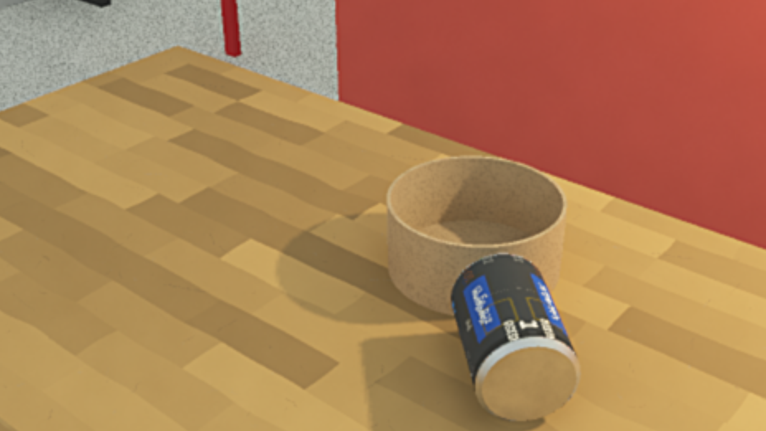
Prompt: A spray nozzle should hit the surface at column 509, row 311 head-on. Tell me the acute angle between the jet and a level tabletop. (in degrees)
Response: 77°

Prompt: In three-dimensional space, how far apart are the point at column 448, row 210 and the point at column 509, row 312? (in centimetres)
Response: 24.4 cm

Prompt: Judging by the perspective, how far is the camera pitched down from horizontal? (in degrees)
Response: 31°

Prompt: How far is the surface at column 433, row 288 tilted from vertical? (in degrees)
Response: 1°

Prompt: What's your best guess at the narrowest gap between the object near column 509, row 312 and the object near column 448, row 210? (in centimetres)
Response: 1.4 cm

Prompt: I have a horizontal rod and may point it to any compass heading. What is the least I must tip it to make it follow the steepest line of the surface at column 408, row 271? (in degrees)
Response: 89°

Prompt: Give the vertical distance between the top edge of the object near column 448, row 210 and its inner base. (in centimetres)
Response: 6.6 cm

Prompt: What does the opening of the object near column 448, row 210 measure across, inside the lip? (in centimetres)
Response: 14.6 cm

